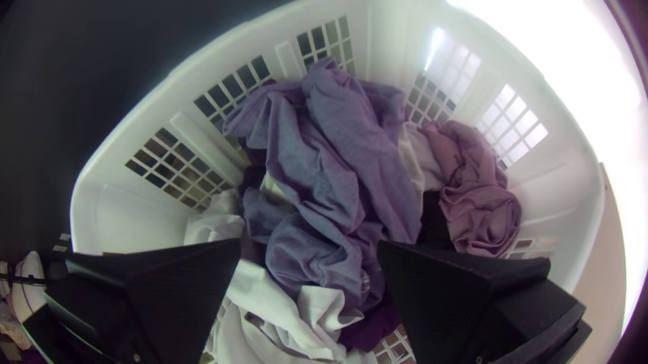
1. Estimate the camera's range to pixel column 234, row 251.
10.4cm.
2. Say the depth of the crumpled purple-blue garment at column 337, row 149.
20.5cm.
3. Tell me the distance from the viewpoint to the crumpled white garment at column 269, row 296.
21.4cm.
